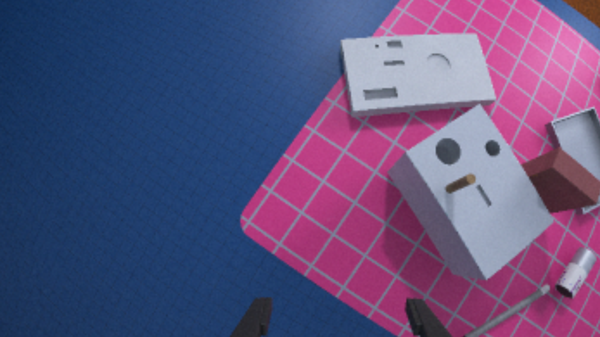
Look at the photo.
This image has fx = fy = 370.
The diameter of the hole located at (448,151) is 2.2 cm.
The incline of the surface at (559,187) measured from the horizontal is 89 degrees.
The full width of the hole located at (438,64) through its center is 2.6 cm.
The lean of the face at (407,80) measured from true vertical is 90 degrees.
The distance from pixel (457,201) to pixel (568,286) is 17.6 cm.
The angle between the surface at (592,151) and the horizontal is 1 degree.
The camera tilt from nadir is 12 degrees.
